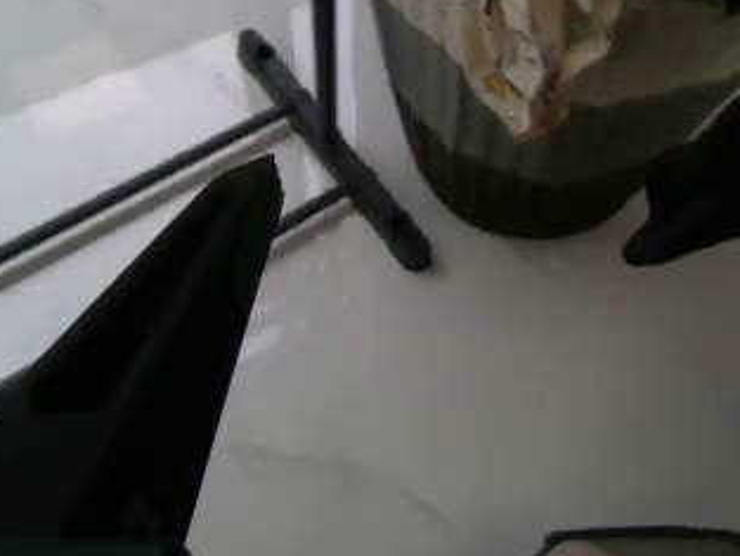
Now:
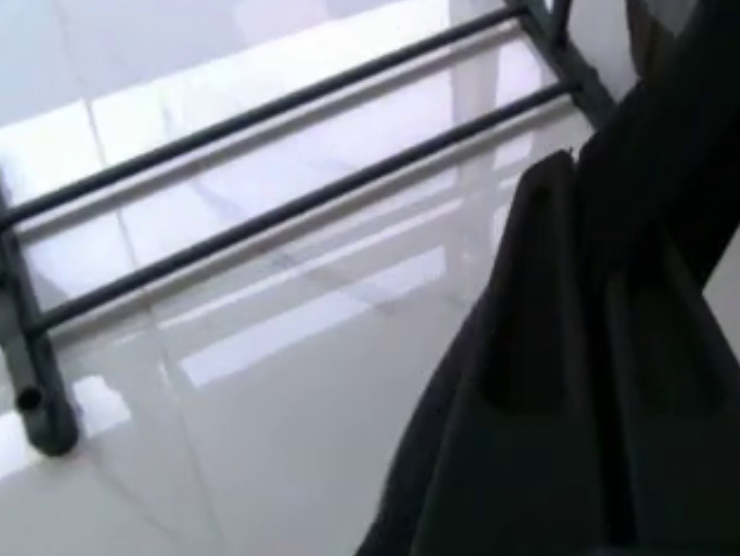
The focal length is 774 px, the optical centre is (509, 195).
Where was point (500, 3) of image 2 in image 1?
[266, 103]
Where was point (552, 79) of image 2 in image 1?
[330, 182]
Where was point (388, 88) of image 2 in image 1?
[143, 211]
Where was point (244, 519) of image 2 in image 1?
out of view
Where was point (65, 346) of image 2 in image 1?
out of view
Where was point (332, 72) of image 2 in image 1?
[74, 198]
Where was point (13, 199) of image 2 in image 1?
out of view
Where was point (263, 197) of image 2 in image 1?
out of view
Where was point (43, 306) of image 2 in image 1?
out of view
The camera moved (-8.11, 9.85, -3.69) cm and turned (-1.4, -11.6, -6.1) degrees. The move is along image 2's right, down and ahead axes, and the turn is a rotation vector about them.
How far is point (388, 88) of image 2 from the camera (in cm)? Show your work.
Match in image 1: (143, 211)
Lens distortion: small
Without the rotation = (143, 211) rotated by (1.4, 11.6, 6.1) degrees = (321, 163)
Parallax in y = 163 - 88 = 75 px
Pixels from centre = 163 - 195 = -32 px
Depth = (focal length * move down - pixels from centre * move ahead) / parallax = (774 * 9.85 - (-32) * (-3.69)) / 75 = (7623.9 - 118.08) / 75 = 7505.82 / 75 = 100.1 cm
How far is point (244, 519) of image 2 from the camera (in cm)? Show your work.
Match in image 1: out of view, so can't triangulate
Depth by eye: about 74.7 cm
